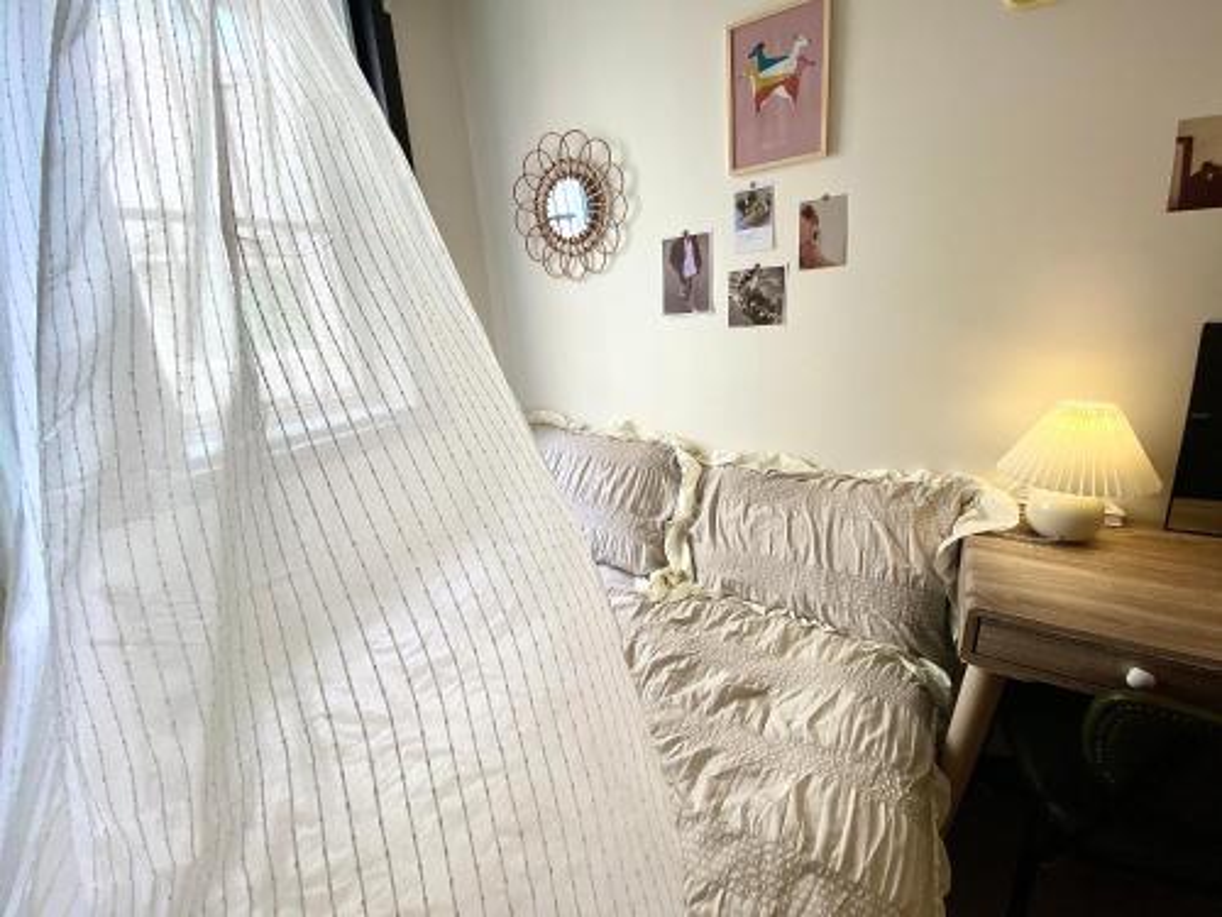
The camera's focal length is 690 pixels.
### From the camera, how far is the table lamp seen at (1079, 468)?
110 cm

